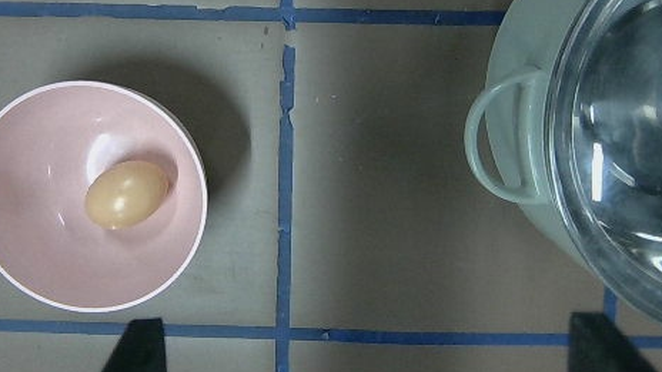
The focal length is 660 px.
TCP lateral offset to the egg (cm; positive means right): -14
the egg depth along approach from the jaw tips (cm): 28
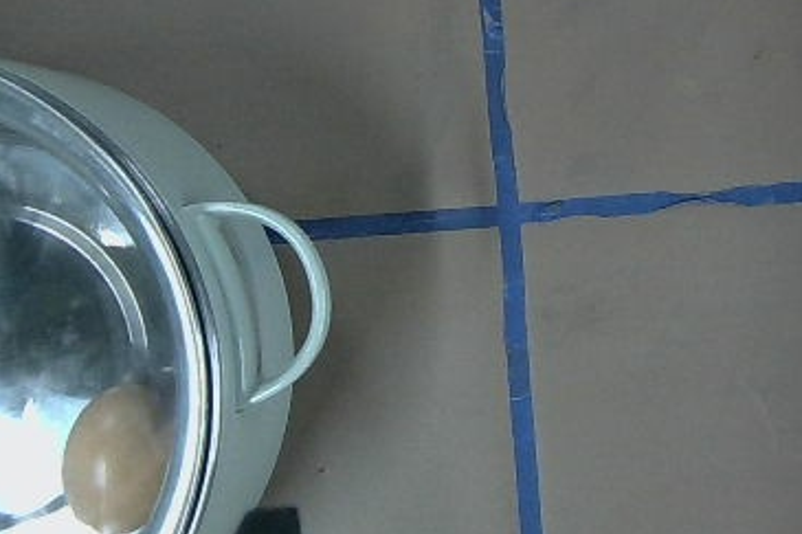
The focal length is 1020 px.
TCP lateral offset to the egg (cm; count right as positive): -17
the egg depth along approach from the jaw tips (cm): 22
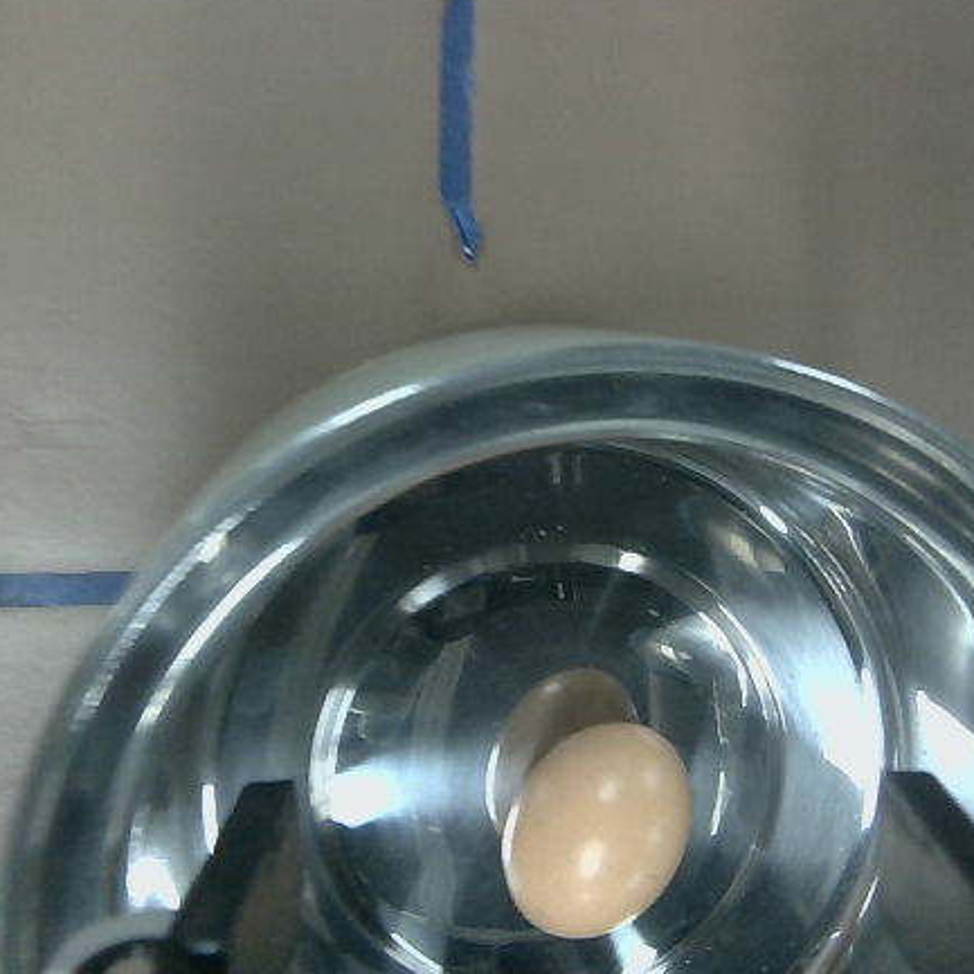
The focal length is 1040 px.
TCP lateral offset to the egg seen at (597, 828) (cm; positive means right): +1
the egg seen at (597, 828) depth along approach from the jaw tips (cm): 10
